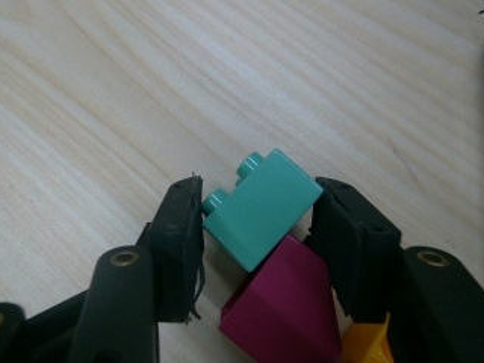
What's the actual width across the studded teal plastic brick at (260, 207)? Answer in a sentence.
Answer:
The real width of the studded teal plastic brick at (260, 207) is roughly 18 mm.
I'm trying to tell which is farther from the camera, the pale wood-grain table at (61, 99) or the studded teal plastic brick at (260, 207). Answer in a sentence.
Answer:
For the pale wood-grain table at (61, 99) versus the studded teal plastic brick at (260, 207), the deeper object is the pale wood-grain table.
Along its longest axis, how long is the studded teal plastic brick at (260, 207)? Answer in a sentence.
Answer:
Measured end to end, the studded teal plastic brick at (260, 207) is approximately 29 mm.
